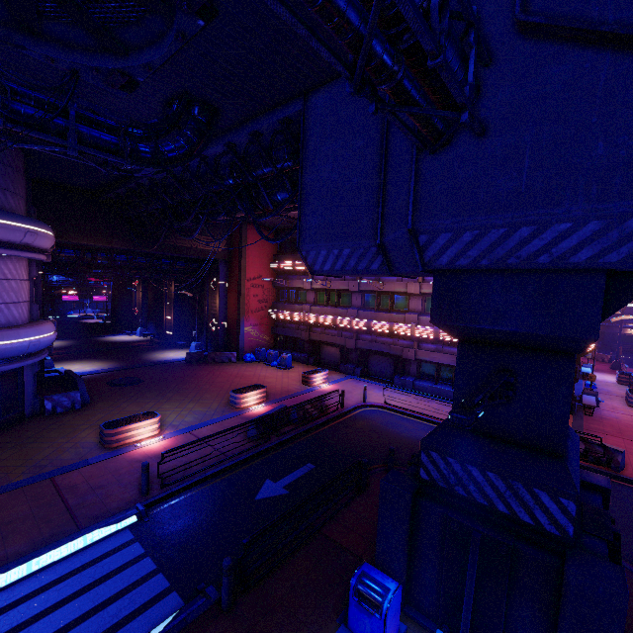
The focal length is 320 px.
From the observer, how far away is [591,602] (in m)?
4.82

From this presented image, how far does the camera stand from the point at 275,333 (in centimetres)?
3244

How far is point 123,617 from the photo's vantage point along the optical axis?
6.67 meters

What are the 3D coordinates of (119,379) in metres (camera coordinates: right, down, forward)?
(-13.60, 4.33, 21.81)

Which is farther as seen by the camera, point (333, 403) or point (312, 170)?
point (333, 403)

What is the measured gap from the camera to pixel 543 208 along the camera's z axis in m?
4.74

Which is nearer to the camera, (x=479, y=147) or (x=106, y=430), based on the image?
(x=479, y=147)

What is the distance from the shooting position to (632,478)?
12586 mm

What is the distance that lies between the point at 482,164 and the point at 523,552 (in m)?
6.67

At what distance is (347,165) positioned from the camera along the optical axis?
339 inches

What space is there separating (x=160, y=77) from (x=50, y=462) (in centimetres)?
1370

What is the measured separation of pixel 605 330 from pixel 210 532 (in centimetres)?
6528

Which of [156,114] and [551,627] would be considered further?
[156,114]

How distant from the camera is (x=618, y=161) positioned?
166 inches

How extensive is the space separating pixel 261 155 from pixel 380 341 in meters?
16.3

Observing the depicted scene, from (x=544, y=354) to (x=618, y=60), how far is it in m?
4.42

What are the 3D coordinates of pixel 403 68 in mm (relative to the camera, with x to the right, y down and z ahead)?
(1057, -3026, 3865)

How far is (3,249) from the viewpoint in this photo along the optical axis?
12516mm

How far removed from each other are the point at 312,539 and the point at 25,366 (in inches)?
618

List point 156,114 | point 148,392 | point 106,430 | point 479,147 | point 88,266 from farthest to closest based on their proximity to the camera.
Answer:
point 88,266, point 148,392, point 106,430, point 156,114, point 479,147

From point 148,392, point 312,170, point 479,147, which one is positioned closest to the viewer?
point 479,147

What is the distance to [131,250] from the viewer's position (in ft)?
83.5

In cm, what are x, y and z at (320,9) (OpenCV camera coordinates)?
(4, -289, 298)
